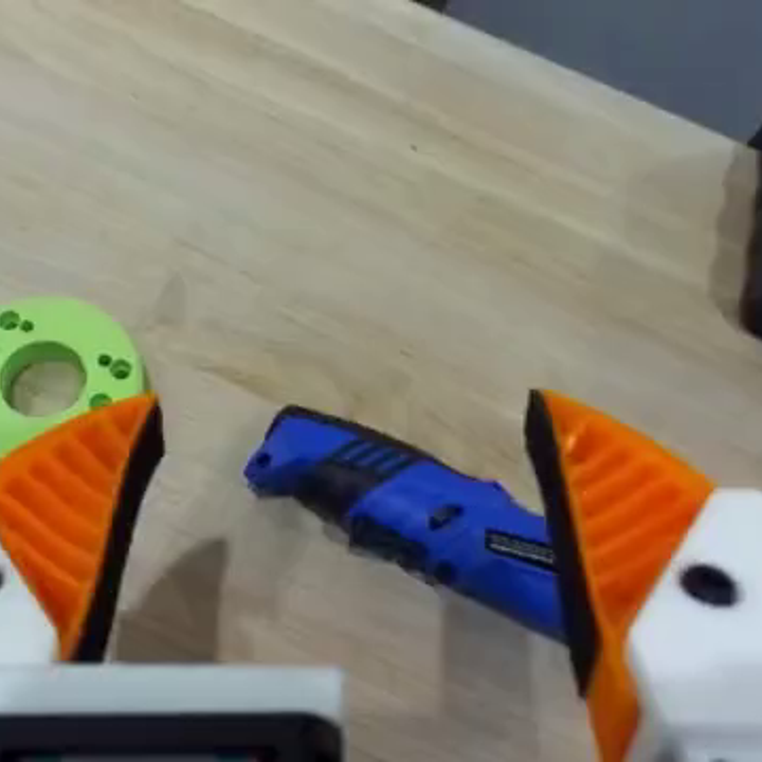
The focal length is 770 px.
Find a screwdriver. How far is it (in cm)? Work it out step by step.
Location: (409, 515)
Edge pixels: (398, 567), (444, 464)
Apparent size = √((444 - 398)² + (567 - 464)²) = 113 px
True size ≈ 5.3 cm
Depth = focal length × true size / apparent size = 770 × 5.3 / 113 = 36.1 cm
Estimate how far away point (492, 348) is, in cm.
42.9
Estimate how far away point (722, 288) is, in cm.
47.5
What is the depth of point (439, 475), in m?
0.351
